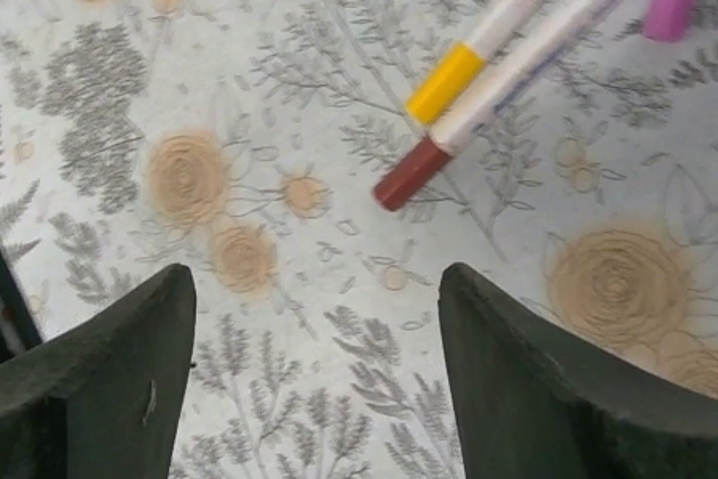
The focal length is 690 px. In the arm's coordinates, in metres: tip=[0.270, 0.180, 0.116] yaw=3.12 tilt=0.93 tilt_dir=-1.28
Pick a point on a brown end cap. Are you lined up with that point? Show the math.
Brown end cap: pixel (423, 162)
Spot straight below the gripper: (439, 240)
Error right in the picture ≈ -0.003 m
Error up in the picture ≈ 0.028 m
Picture right, in the arm's axes = (cos(yaw), sin(yaw)) = (cos(3.12), sin(3.12)) = (-1.000, 0.022)
Picture up, in the arm's axes = (-sin(yaw), cos(yaw)) = (-0.022, -1.000)
Move = error right · picture right + error up · picture up = -0.003 · (-1.000, 0.022) + 0.028 · (-0.022, -1.000) = (0.002, -0.028) m
New position = tip + move = (0.270, 0.180) + (0.002, -0.028) = (0.272, 0.152) m
Length of the move = √(0.002² + (-0.028)²) = 0.028 m
Lined up (within 0.02 m)? 0.028 ≥ 0.02, so no
